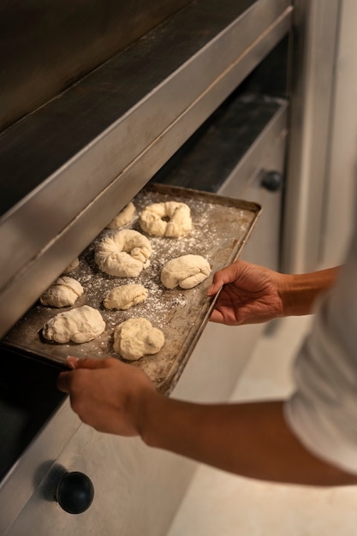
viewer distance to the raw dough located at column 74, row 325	1.311m
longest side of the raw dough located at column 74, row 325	0.100m
